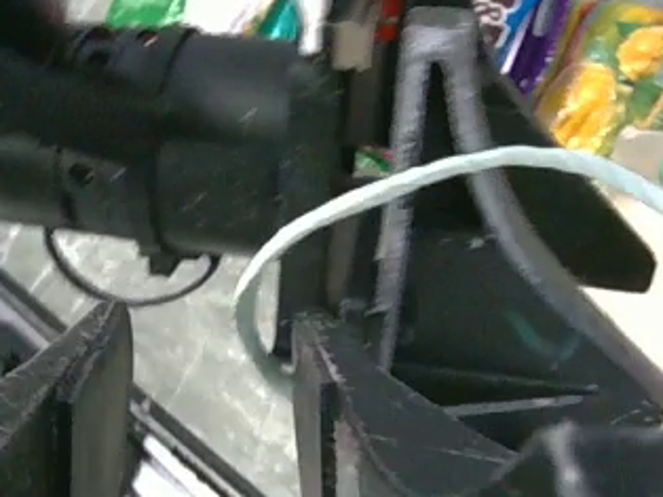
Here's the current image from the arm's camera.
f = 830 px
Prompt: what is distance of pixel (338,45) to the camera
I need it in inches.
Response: I'd estimate 6.4 in.

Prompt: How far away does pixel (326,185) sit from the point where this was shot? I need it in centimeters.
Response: I'd estimate 17.3 cm.

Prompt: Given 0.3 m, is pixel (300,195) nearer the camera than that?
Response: Yes.

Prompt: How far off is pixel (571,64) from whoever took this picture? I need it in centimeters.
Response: Roughly 42.9 cm.

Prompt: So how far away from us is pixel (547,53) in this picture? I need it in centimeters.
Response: The camera is 41.9 cm from pixel (547,53).

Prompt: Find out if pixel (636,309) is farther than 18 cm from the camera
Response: Yes.

